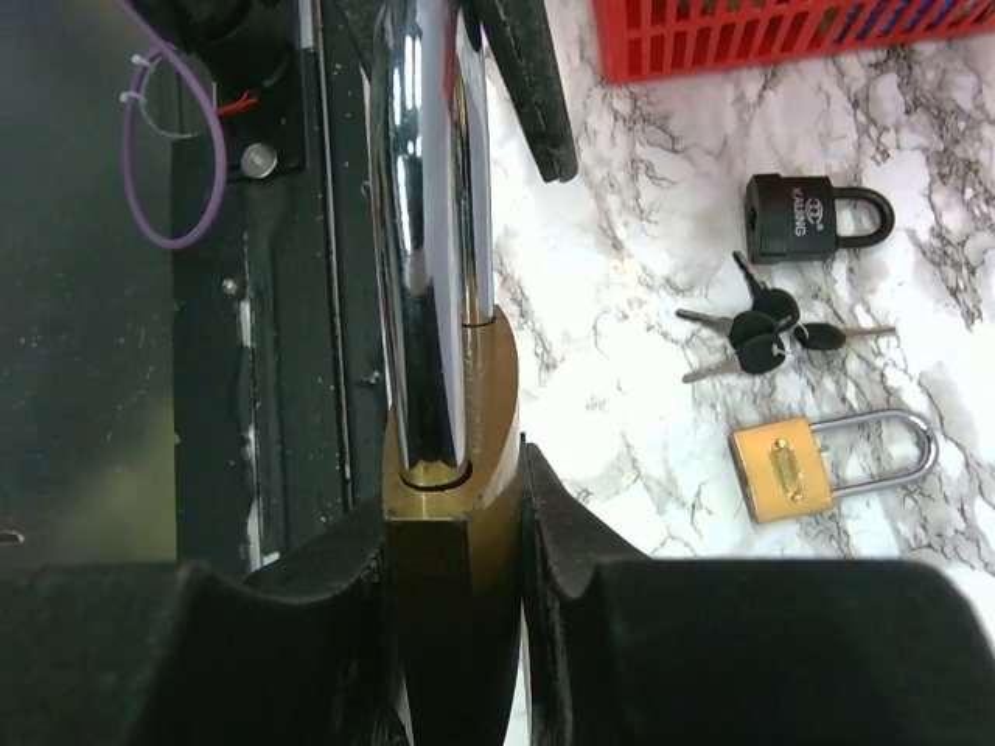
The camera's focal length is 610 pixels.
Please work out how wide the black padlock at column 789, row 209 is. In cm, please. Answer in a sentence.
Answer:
The width across the black padlock at column 789, row 209 works out to 5 cm.
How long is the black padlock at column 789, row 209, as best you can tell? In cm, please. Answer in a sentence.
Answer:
In the real world, the longest dimension of the black padlock at column 789, row 209 is about 9 cm.
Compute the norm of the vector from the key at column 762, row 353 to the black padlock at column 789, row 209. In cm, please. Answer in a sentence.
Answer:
The real-world distance between the key at column 762, row 353 and the black padlock at column 789, row 209 is approximately 9 cm.
